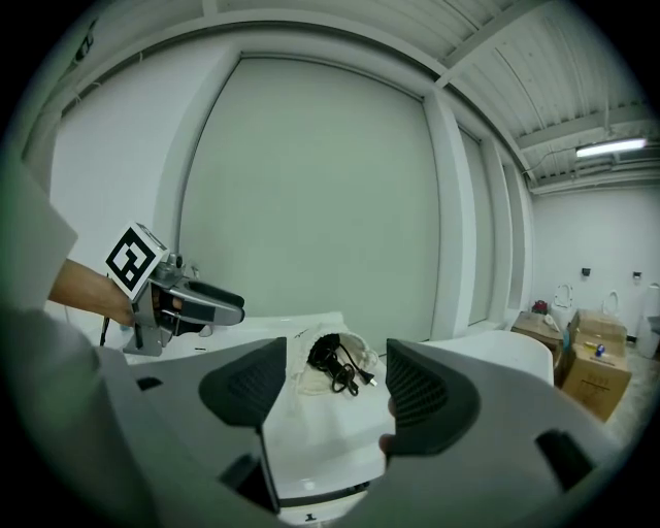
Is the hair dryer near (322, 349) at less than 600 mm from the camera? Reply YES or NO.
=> YES
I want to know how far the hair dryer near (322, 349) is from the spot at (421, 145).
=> 1456 mm
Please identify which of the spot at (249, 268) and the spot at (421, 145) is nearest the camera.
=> That's the spot at (249, 268).
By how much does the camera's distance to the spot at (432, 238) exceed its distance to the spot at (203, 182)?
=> Around 399 mm deeper.
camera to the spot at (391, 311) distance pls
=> About 884 mm.
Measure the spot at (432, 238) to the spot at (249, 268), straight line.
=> About 1137 mm, straight-line.
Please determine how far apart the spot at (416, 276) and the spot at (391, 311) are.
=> 281 mm
